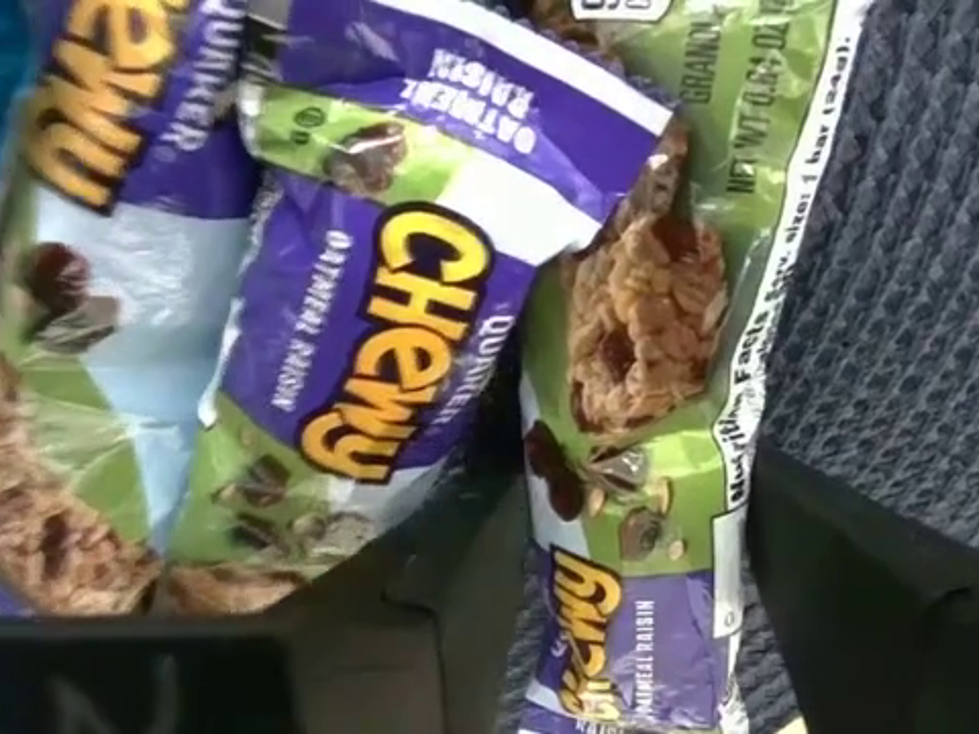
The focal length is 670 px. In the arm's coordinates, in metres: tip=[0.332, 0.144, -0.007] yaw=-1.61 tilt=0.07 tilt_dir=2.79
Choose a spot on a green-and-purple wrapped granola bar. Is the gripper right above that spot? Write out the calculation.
Green-and-purple wrapped granola bar: pixel (641, 437)
Where the gripper would land: (650, 474)
Gap right in the image ≈ -0.004 m
Gap up in the image ≈ 0.021 m
Image right, in the arm's axes = (cos(yaw), sin(yaw)) = (cos(-1.61), sin(-1.61)) = (-0.039, -0.999)
Image up, in the arm's axes = (-sin(yaw), cos(yaw)) = (0.999, -0.039)
Move = gap right · image right + gap up · image up = -0.004 · (-0.039, -0.999) + 0.021 · (0.999, -0.039) = (0.021, 0.003) m
New position = tip + move = (0.332, 0.144) + (0.021, 0.003) = (0.353, 0.147) m
Distance to move = √(0.021² + 0.003²) = 0.021 m
Lined up (within 0.02 m)? 0.021 ≥ 0.02, so no
